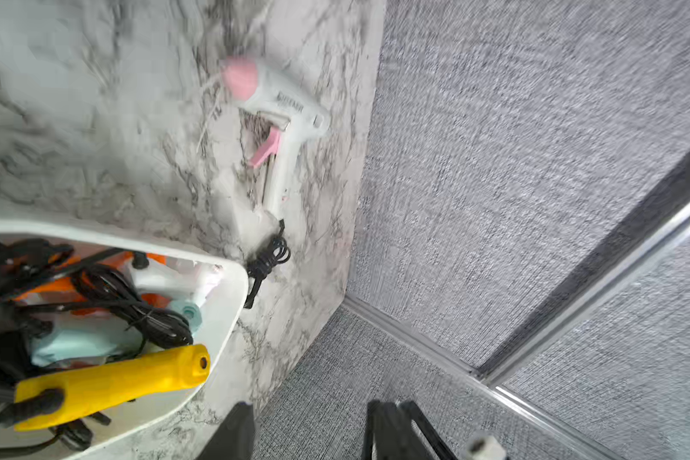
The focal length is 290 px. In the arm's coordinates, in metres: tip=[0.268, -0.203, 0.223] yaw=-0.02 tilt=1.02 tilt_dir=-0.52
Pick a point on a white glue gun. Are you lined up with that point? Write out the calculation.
White glue gun: pixel (265, 93)
Where the gripper would land if lowered straight down: (24, 177)
Gap right in the image ≈ 0.170 m
Gap up in the image ≈ -0.006 m (as if seen from straight overhead; perspective puts the point's pixel above the landing spot)
Image right, in the arm's axes = (cos(yaw), sin(yaw)) = (cos(-0.02), sin(-0.02)) = (1.000, -0.020)
Image up, in the arm's axes = (-sin(yaw), cos(yaw)) = (0.020, 1.000)
Move = gap right × image right + gap up × image up = 0.170 × (1.000, -0.020) + (-0.006) × (0.020, 1.000) = (0.170, -0.009) m
Goal = tip + move = (0.268, -0.203) + (0.170, -0.009) = (0.438, -0.212) m
Length of the move = √(0.170² + (-0.009)²) = 0.170 m
Lined up (within 0.02 m)? 0.170 ≥ 0.02, so no
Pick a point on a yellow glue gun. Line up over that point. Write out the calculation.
Yellow glue gun: pixel (97, 388)
Where the gripper would land if lowered straight down: (24, 177)
Gap right in the image ≈ -0.047 m (as if seen from straight overhead; perspective puts the point's pixel right of the landing spot)
Gap up in the image ≈ -0.057 m
Image right, in the arm's axes = (cos(yaw), sin(yaw)) = (cos(-0.02), sin(-0.02)) = (1.000, -0.020)
Image up, in the arm's axes = (-sin(yaw), cos(yaw)) = (0.020, 1.000)
Move = gap right × image right + gap up × image up = -0.047 × (1.000, -0.020) + (-0.057) × (0.020, 1.000) = (-0.048, -0.056) m
Goal = tip + move = (0.268, -0.203) + (-0.048, -0.056) = (0.220, -0.259) m
Length of the move = √((-0.048)² + (-0.056)²) = 0.074 m
Lined up before moving (within 0.02 m)? 0.074 ≥ 0.02, so no
